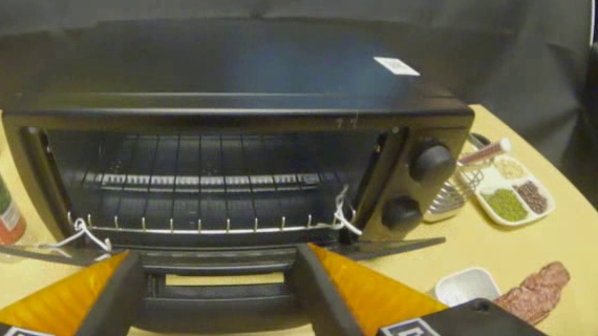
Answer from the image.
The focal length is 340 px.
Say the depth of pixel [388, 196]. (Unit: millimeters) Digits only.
269
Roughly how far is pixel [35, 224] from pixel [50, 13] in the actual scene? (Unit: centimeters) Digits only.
37.1
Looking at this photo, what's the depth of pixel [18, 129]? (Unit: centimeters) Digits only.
15.5
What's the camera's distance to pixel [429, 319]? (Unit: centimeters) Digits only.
8.7
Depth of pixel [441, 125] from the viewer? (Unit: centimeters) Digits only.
23.1
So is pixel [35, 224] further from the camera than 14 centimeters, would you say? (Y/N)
Y.
